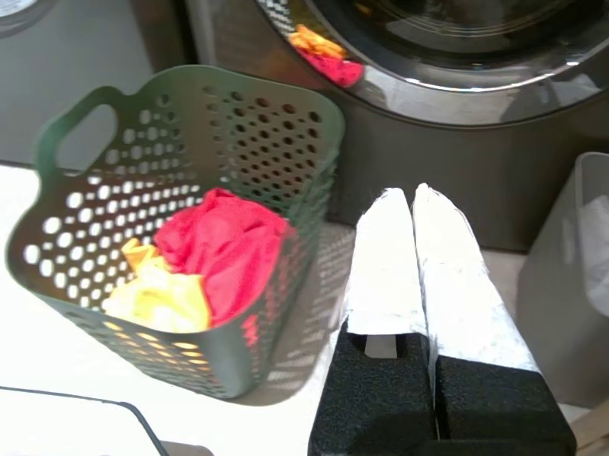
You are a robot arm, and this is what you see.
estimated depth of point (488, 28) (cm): 54.5
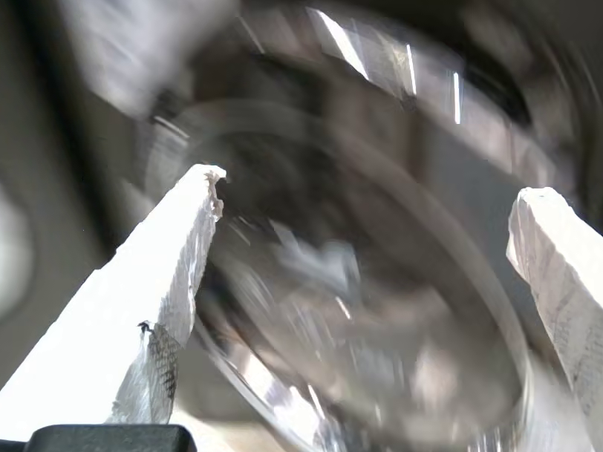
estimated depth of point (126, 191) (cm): 57.0
